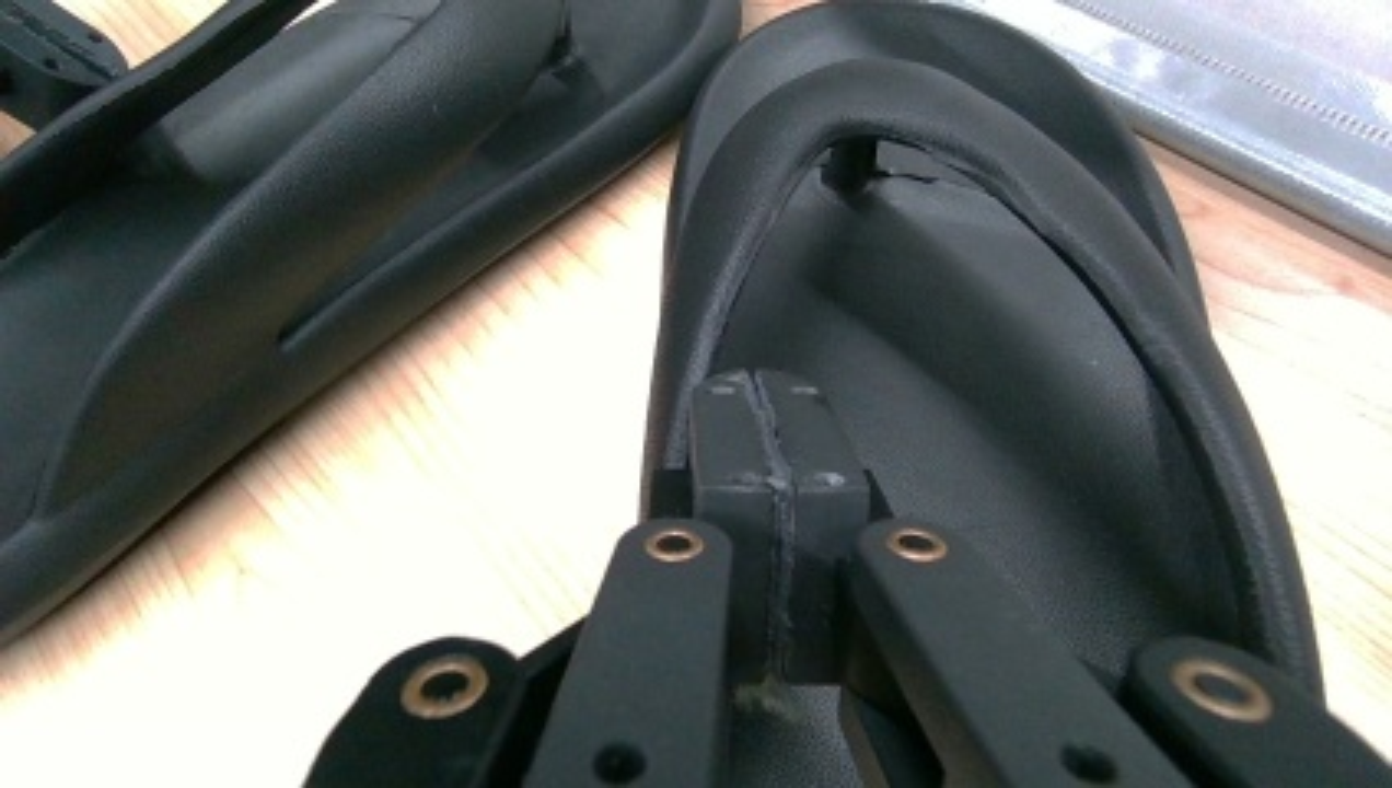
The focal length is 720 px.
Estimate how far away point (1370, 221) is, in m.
0.158
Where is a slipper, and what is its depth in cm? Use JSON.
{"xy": [267, 195], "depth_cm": 13.9}
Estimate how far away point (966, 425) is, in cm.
15.9
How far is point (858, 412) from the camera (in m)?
0.165
